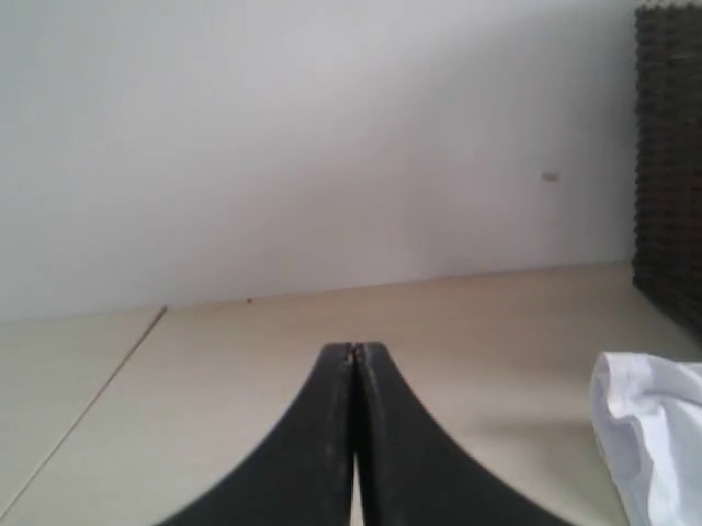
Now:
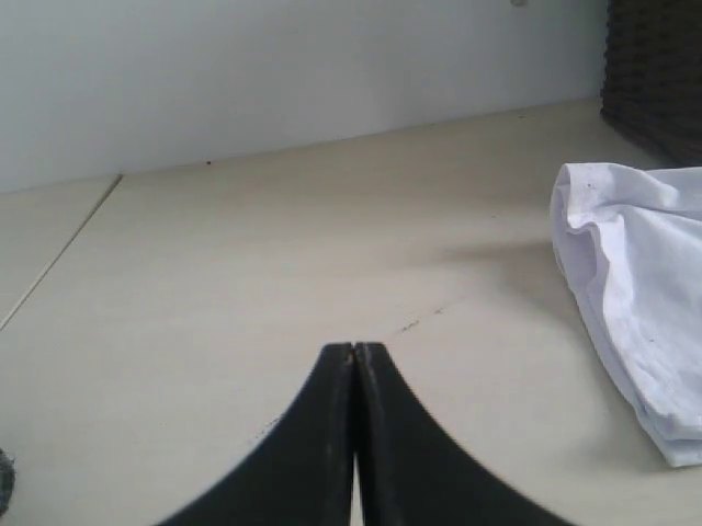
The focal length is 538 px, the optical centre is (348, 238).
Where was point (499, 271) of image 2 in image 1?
[540, 453]
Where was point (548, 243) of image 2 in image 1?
[589, 425]
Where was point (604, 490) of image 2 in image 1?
out of view
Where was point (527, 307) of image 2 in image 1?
[570, 500]
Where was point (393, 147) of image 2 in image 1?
[429, 298]
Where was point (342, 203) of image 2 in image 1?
hidden
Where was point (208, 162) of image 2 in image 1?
[249, 300]
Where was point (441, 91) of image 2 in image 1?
[476, 247]
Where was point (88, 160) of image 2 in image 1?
[138, 290]
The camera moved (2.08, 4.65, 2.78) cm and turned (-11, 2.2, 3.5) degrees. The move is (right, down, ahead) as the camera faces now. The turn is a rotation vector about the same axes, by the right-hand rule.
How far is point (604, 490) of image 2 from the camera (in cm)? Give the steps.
Same point in image 1: out of view, so can't triangulate
Depth by eye ≈ 26.4 cm
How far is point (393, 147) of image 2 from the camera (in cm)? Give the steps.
Same point in image 1: (429, 298)
Lens distortion: small
With the camera's turn undone = (429, 298) rotated by (11, -2.2, -3.5) degrees = (408, 190)
Disparity in y = 190 - 147 = 43 px
Pixels from centre = 190 - 238 = -48 px
Depth = (focal length · move down - pixels from centre · move ahead) / disparity = (538 · 4.65 - (-48) · 2.78) / 43 = (2501.7 - (-133.44)) / 43 = 2635.14 / 43 = 61.3 cm
